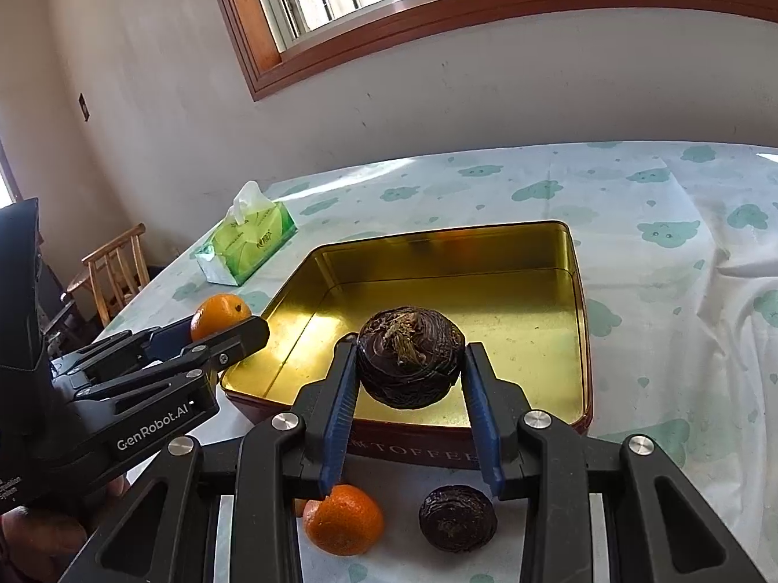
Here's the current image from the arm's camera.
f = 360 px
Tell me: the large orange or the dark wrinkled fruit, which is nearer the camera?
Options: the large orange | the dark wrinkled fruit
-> the dark wrinkled fruit
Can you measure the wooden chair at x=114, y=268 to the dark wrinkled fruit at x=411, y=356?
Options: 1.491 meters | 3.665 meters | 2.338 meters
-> 1.491 meters
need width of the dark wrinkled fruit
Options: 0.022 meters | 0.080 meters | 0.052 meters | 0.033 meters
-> 0.033 meters
